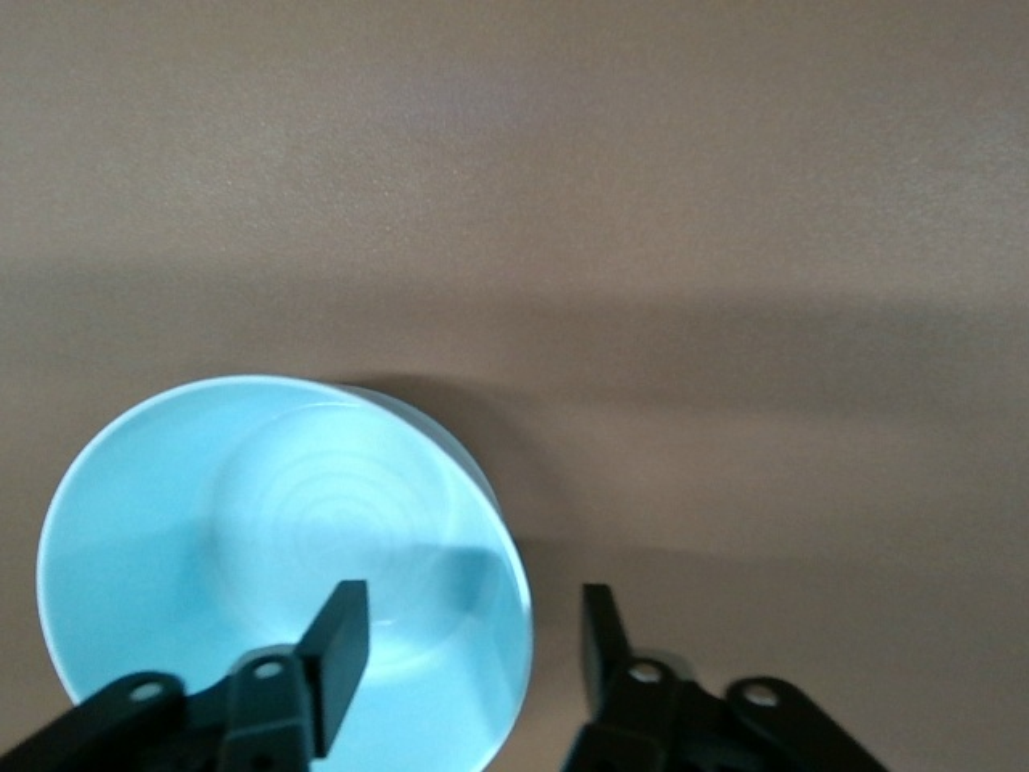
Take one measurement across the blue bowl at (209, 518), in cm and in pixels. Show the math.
Physical span ~ 11.7 cm
Edge pixels: (54, 497), (532, 633)
Span in the image = sqrt((532 - 54)**2 + (633 - 497)**2) = 497 px
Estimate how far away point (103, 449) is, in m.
0.140
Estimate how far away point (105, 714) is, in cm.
10.1
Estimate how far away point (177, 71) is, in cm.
16.2
